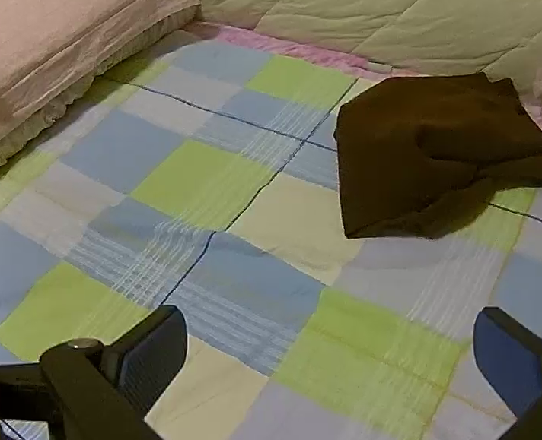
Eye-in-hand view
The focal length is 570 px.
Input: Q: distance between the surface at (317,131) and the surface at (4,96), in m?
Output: 0.502
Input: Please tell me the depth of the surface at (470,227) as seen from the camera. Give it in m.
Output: 0.678
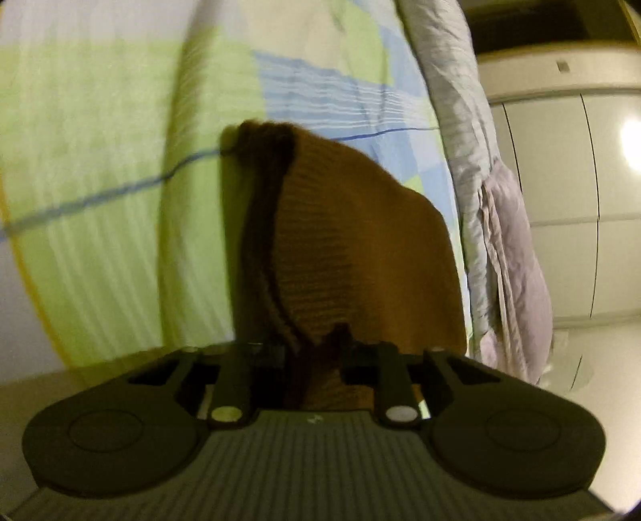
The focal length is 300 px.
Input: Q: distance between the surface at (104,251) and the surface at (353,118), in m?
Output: 0.269
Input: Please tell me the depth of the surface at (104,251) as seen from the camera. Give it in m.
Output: 0.099
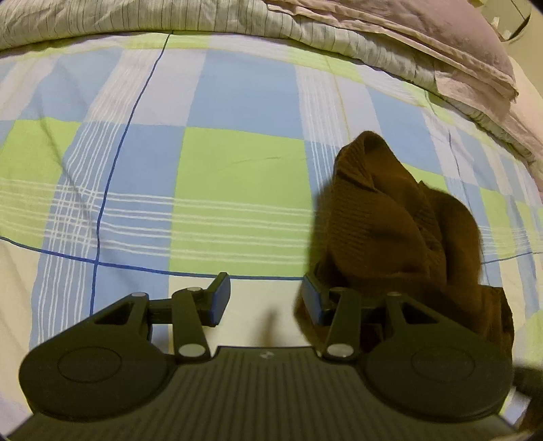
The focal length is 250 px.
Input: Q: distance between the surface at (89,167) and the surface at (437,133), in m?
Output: 0.597
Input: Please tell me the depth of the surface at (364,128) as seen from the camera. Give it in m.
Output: 0.355
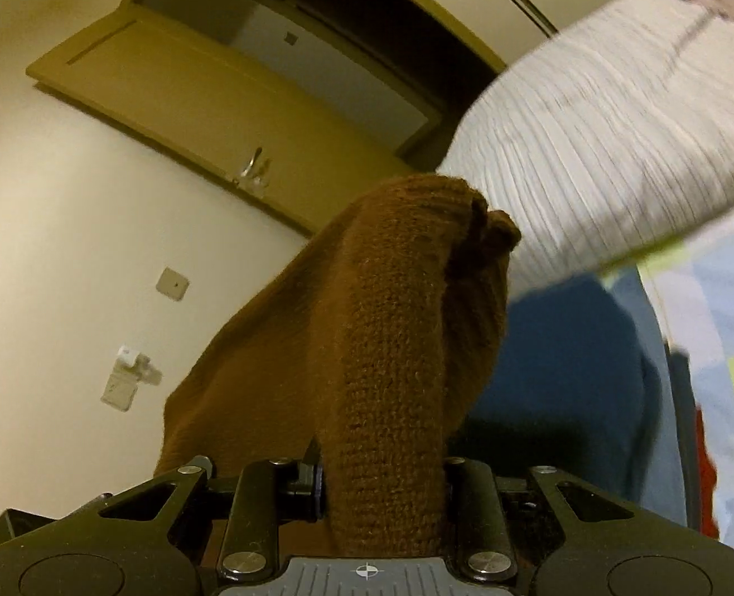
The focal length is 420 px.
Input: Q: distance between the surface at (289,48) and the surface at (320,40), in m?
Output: 0.236
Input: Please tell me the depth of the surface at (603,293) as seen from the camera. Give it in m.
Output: 0.268
